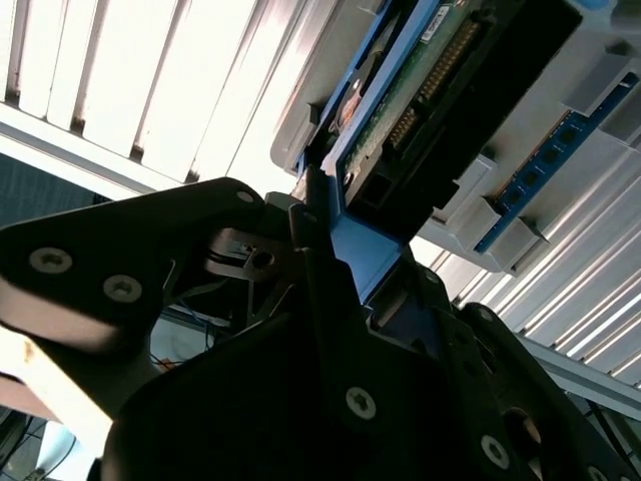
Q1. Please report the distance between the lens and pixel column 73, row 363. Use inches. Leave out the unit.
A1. 2.5

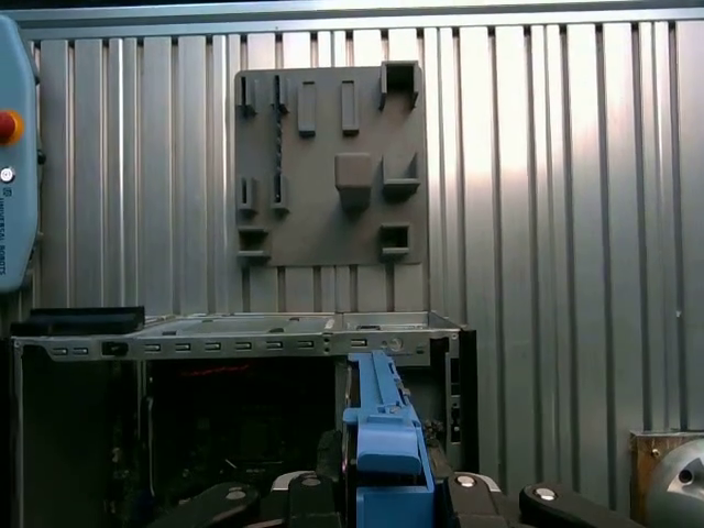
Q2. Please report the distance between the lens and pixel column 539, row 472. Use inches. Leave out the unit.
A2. 18.5

